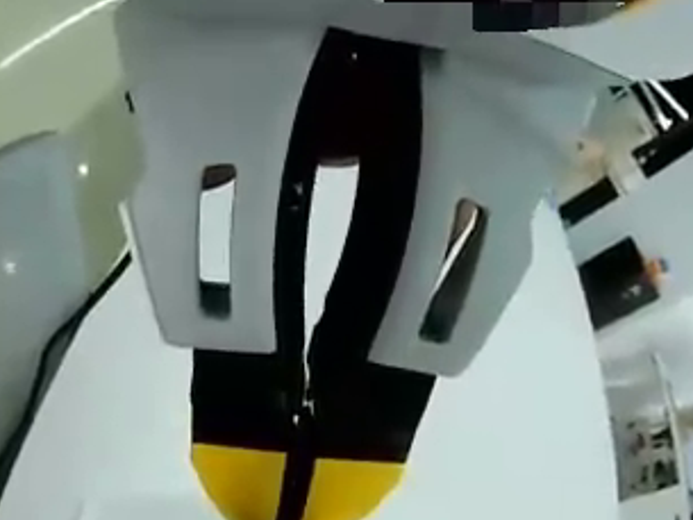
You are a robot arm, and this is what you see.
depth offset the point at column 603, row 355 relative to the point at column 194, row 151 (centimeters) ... 245.5
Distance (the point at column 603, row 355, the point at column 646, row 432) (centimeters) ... 150.8
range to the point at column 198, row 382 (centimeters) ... 8.5
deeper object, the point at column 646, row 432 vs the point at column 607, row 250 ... point at column 646, row 432
